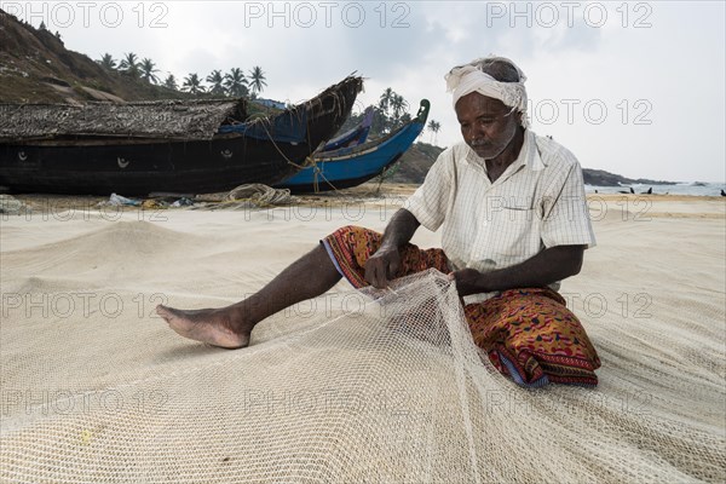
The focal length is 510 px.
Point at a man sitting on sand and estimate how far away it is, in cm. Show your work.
Location: (480, 242)
Endpoints: (179, 333), (586, 202)
Size in the image = √((586 - 179)² + (333 - 202)²) = 428 px
True size ≈ 107.7 cm
Distance from the camera = focal length · true size / size in the image = 510 · 107.7 / 428 = 128.3 cm
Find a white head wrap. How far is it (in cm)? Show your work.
Location: (488, 85)
Endpoints: (449, 71), (525, 97)
Size in the image = √((525 - 449)² + (97 - 71)²) = 80 px
True size ≈ 19.8 cm
Distance from the camera = focal length · true size / size in the image = 510 · 19.8 / 80 = 126.2 cm
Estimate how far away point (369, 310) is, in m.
1.26
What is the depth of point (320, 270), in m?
1.30
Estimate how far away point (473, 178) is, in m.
1.42
